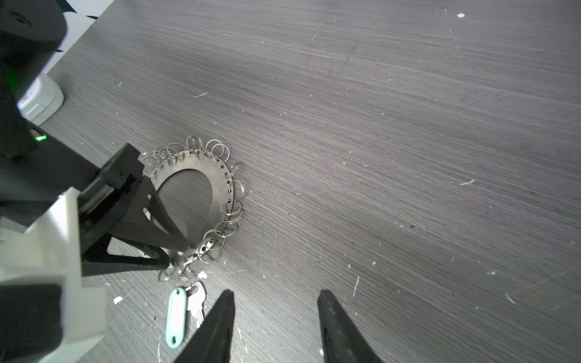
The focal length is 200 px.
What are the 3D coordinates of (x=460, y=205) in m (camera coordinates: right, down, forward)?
(0.165, 0.019, 0.183)

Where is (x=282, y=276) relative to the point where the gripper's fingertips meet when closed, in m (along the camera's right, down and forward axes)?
(0.006, 0.034, 0.102)

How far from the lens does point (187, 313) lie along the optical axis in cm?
20.5

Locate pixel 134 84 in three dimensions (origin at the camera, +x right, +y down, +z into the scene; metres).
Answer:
(-0.254, -0.166, 0.362)

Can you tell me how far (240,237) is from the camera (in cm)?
22.0

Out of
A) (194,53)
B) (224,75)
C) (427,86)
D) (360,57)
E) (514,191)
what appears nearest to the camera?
(514,191)

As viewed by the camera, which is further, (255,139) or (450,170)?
(255,139)

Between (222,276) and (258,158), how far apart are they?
12.8 centimetres

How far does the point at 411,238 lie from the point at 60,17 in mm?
281

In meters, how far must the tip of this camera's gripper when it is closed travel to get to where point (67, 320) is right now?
0.10

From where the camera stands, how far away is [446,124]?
21.1 cm

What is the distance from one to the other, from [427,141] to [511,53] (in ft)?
0.45

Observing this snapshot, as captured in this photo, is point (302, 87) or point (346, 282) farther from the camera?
point (302, 87)

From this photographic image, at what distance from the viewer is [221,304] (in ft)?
0.26

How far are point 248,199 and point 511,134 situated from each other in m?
0.27

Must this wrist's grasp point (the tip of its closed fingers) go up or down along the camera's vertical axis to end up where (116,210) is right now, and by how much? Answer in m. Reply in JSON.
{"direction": "up", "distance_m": 0.032}

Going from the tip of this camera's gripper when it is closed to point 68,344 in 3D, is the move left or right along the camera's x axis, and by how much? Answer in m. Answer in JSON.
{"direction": "left", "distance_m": 0.093}

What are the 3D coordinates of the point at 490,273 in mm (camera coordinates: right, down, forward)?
(170, 67, 162)

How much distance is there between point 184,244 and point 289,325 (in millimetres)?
128

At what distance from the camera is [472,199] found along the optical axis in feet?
0.60

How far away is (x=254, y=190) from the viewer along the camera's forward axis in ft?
0.77

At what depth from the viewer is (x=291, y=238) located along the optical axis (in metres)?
0.21

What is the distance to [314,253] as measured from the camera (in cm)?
19.7

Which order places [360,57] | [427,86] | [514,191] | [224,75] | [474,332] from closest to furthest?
[474,332] < [514,191] < [427,86] < [360,57] < [224,75]

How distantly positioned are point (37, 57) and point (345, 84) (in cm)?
26.5

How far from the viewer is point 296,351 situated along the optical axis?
0.17 meters

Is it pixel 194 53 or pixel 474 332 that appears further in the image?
pixel 194 53
